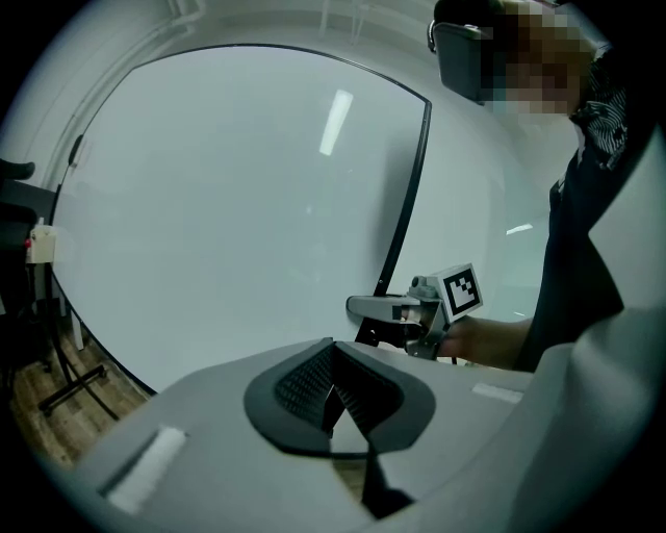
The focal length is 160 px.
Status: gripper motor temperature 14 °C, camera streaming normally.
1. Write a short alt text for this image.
Fisheye view from a gripper facing a large whiteboard, with a person in dark clothing holding another device at the right.
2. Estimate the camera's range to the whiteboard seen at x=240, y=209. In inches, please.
Approximately 8.3 in
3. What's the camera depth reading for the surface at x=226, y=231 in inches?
Approximately 8.1 in
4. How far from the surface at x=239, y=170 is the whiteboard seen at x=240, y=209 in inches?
Approximately 2.8 in
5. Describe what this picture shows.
A wide-angle camera looks past dark gripper fingers at a big blank whiteboard, while a person with a blurred face stands at the right holding a device with a black-and-white square marker on it.
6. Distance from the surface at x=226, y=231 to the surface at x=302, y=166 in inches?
Approximately 6.3 in
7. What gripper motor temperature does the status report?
14 °C
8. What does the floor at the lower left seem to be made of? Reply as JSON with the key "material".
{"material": "wood or wood-look planks"}
